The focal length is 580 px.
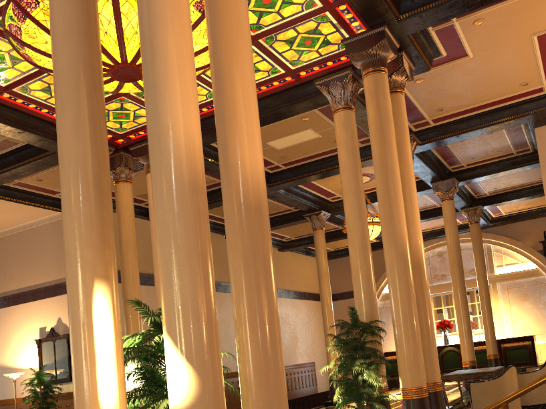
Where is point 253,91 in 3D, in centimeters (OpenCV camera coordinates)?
(-16, -87, 478)

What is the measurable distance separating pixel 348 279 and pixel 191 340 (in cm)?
2340

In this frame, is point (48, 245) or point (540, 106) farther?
point (48, 245)

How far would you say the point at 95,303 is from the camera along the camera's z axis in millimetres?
3946

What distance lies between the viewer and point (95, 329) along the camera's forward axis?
153 inches

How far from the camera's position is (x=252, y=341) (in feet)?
13.7

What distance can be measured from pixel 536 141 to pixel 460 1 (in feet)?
23.2

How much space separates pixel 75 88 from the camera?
14.3 ft

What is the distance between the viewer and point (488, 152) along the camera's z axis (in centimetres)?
1522

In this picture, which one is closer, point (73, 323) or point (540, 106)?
point (73, 323)

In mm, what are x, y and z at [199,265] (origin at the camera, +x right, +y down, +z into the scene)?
(-452, 385, 3628)

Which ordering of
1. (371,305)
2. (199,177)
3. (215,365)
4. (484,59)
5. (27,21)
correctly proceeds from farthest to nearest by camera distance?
(484,59) > (371,305) > (27,21) > (199,177) > (215,365)

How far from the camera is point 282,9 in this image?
841 centimetres

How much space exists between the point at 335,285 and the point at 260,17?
63.7ft

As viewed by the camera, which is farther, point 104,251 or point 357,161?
point 357,161

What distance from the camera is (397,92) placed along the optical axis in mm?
9236

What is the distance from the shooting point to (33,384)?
1450 cm

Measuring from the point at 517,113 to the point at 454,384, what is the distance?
10695 millimetres

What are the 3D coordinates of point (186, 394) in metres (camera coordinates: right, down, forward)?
(-0.51, 1.14, 3.38)

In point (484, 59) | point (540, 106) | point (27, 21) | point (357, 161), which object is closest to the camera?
point (27, 21)

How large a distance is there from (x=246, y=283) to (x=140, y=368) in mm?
1019

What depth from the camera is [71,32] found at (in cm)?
447

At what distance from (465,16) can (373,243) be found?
1685 centimetres
